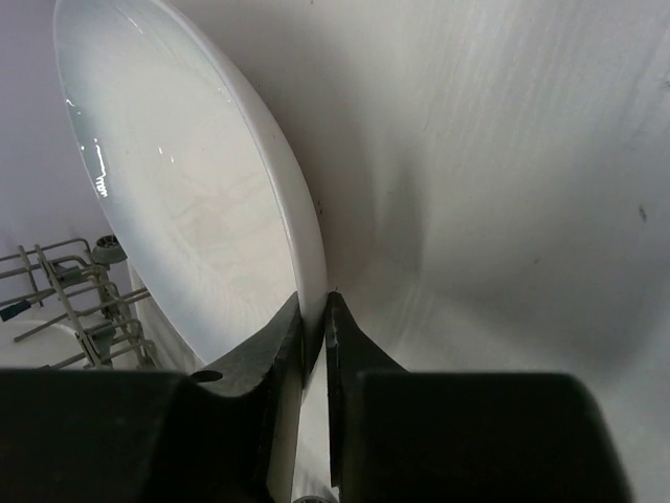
How far does the surface at <321, 186> lie from the point of view of this shot?
(A) 26.7 centimeters (B) 16.8 centimeters
=> (B) 16.8 centimeters
How far does the surface at <49, 482> lie from the point of view of this shot?
(A) 1.5 centimeters (B) 5.5 centimeters (C) 2.9 centimeters (D) 0.8 centimeters
=> (C) 2.9 centimeters
How far does the surface at <19, 441> lie from the point of view of this shot?
(A) 1.8 centimeters (B) 1.1 centimeters (C) 5.2 centimeters (D) 3.1 centimeters
=> (D) 3.1 centimeters
How far does the surface at <493, 213> lie from the point of view of this shot?
(A) 11.3 centimeters (B) 5.8 centimeters (C) 1.5 centimeters (D) 2.9 centimeters
=> (A) 11.3 centimeters
How far does the surface at <525, 86> lie from the point of view of this shot?
(A) 18.2 centimeters (B) 9.7 centimeters
=> (B) 9.7 centimeters
How far does the surface at <304, 380> lie from the point of view of this shot?
(A) 13.5 centimeters (B) 26.6 centimeters
=> (A) 13.5 centimeters
How far does the camera sit from the surface at <549, 245>?
(A) 6.0 centimeters (B) 10.4 centimeters
=> (B) 10.4 centimeters
What distance separates the surface at <549, 245> from the surface at <304, 380>?
(A) 14.0 centimeters (B) 8.4 centimeters (C) 3.0 centimeters (D) 5.1 centimeters
=> (B) 8.4 centimeters
